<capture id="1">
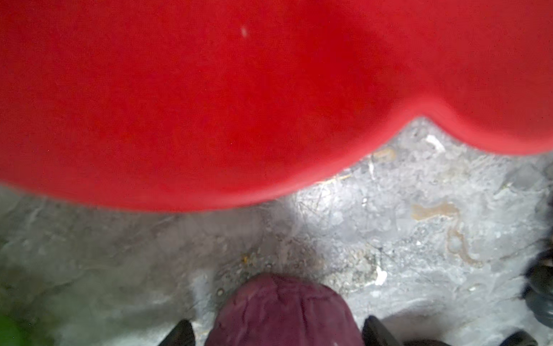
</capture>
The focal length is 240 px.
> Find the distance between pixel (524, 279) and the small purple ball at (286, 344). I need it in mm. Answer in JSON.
{"result_mm": 190}
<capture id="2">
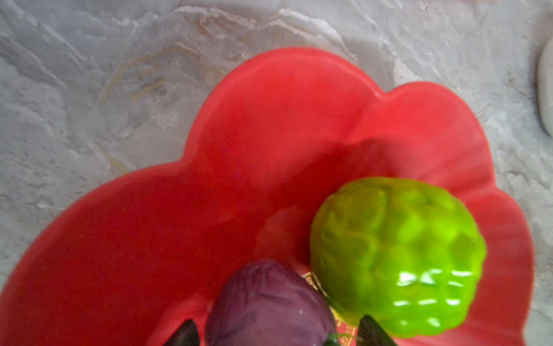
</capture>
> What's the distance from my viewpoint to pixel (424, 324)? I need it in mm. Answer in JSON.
{"result_mm": 91}
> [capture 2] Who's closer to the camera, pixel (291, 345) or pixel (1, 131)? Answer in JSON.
{"result": "pixel (291, 345)"}
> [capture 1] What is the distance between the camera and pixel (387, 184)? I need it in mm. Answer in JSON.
{"result_mm": 106}
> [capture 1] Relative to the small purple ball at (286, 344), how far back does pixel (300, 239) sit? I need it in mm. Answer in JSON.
{"result_mm": 35}
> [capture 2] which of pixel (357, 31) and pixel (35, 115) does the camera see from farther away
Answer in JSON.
{"result": "pixel (357, 31)"}
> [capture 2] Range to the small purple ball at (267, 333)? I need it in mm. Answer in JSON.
{"result_mm": 79}
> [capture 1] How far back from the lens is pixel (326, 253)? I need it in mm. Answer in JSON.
{"result_mm": 107}
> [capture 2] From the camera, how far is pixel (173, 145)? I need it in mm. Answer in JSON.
{"result_mm": 121}
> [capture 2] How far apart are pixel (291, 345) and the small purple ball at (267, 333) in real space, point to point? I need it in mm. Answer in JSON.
{"result_mm": 9}
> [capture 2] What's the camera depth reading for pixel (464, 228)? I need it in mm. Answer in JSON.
{"result_mm": 89}
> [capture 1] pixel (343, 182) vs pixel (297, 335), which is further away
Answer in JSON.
{"result": "pixel (343, 182)"}
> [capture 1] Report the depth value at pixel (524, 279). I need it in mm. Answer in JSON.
{"result_mm": 157}
